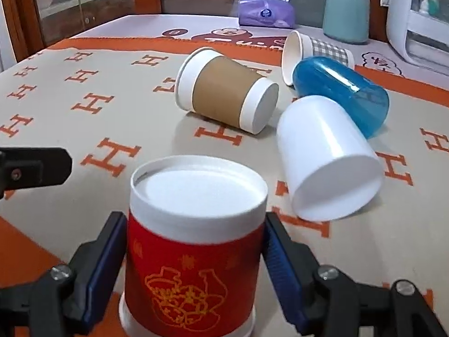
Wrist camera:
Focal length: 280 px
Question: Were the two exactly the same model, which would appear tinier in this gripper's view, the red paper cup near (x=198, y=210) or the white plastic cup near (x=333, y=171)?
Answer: the white plastic cup

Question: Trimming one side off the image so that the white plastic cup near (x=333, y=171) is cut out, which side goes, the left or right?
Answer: right

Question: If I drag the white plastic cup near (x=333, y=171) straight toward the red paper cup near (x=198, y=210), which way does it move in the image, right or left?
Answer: left

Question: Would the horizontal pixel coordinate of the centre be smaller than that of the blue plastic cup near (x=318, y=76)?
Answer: yes

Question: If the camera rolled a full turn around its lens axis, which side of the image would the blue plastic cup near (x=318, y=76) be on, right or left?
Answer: right

